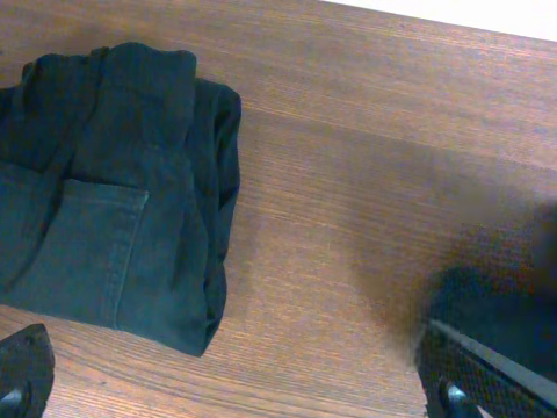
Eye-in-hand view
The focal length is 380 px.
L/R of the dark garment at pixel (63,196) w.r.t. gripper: left
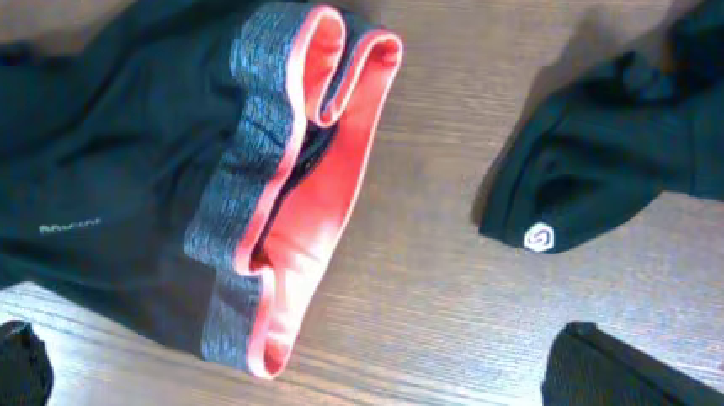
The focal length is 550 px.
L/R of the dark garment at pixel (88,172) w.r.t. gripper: left
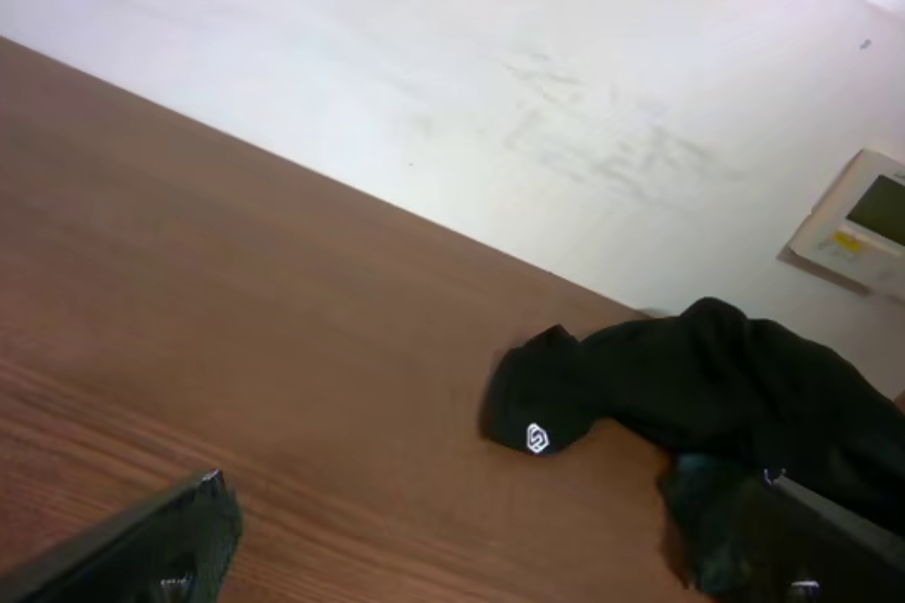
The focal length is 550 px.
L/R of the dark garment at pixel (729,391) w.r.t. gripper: right
